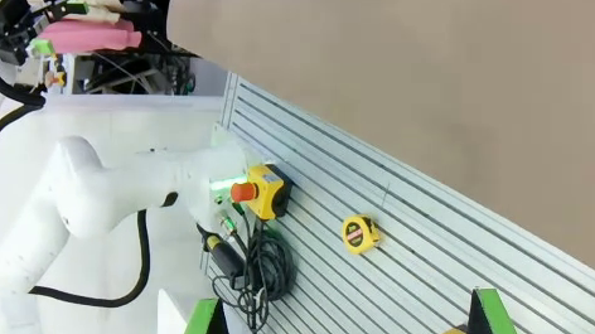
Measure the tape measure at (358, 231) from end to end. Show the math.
Real span ≈ 5.6 cm
Edge pixels: (351, 217), (367, 249)
Span in the image = √((367 - 351)² + (249 - 217)²) = 36 px
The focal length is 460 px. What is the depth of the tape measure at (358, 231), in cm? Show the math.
Depth = focal length · real span / span in the image = 460 · 5.6 / 36 = 71.6 cm
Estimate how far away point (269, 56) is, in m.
0.65
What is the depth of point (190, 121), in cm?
200.5
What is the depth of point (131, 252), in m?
2.04
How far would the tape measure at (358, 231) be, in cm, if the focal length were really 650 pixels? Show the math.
Depth = focal length · real span / span in the image = 650 · 5.6 / 36 = 101.1 cm
